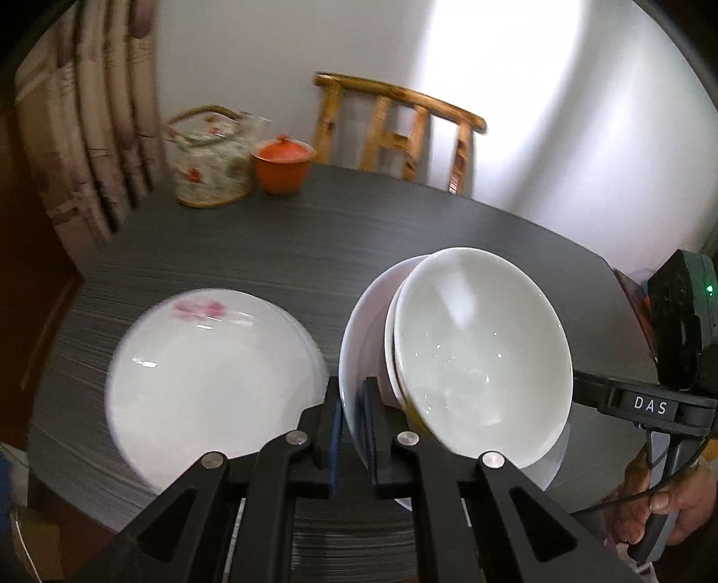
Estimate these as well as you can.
### Camera-to-flowered teapot at (211, 166) range (inches)? Just the number.
11.6

### Camera-to-wooden chair at (400, 135) range (inches)? Just the number.
21.2

### Camera-to-white plate at (359, 323) range (inches)? Just the number.
4.9

### Camera-to-orange lidded cup at (282, 166) range (inches)? Just the number.
12.8

### Camera-to-dark table at (269, 251) range (inches)? Just the number.
12.2

### Camera-to-spot at pixel (125, 231) range (inches)? Just the number.
11.2

### Say the depth of the spot at pixel (442, 364). (Unit: inches) Just the number.
5.2

### Can you tell how far the spot at pixel (326, 436) is from the camera (inches)? Just the number.
3.2

